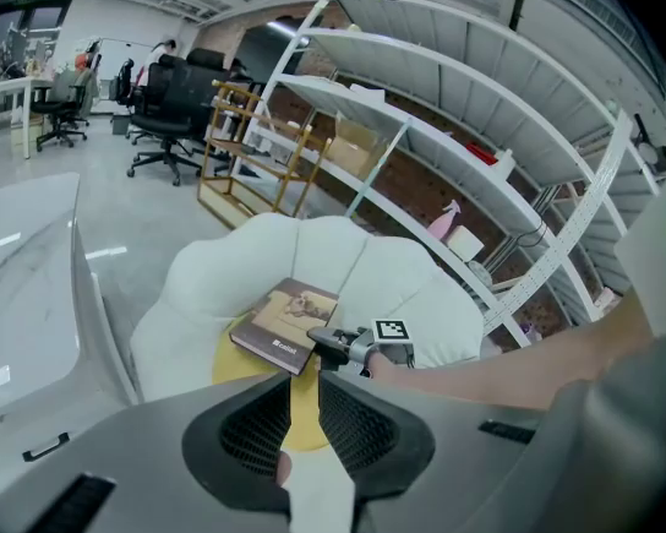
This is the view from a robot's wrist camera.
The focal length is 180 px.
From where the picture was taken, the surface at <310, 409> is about 13.5 inches away.
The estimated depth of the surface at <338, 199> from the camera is 66.7 inches.
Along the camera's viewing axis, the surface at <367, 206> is 63.1 inches out.
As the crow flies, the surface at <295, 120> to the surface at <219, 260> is 78.3 inches.
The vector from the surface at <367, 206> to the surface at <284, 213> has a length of 30.2 inches.
